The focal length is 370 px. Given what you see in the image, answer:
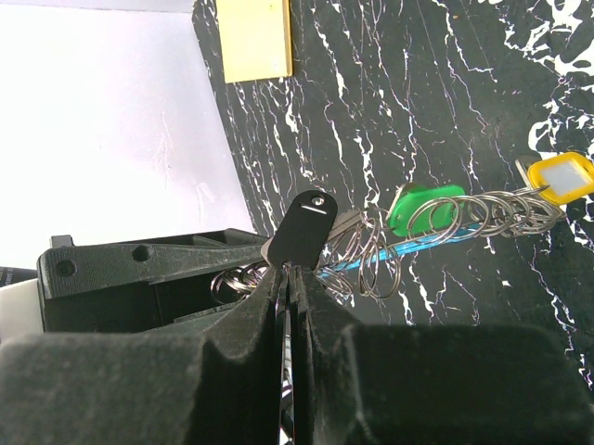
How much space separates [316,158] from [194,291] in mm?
355

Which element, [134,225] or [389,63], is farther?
[134,225]

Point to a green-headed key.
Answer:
[408,210]

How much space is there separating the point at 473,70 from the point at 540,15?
55mm

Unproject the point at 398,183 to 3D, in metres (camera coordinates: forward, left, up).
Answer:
(0.385, -0.107, 0.045)

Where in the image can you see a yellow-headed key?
(561, 176)

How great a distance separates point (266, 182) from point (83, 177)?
13.18 inches

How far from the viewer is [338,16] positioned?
0.402 meters

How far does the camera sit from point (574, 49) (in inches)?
9.08

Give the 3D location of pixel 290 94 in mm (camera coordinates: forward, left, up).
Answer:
(520, 9, 188)

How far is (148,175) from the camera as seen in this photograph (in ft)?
2.327

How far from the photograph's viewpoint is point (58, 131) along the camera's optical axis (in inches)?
25.55

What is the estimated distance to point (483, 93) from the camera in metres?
0.287

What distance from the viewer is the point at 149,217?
0.701 meters

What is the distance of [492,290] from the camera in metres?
0.321

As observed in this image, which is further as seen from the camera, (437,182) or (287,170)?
(287,170)

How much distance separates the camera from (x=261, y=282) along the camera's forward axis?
123 millimetres

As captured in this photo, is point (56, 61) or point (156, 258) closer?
point (156, 258)

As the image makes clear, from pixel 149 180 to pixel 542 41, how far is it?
2.136ft
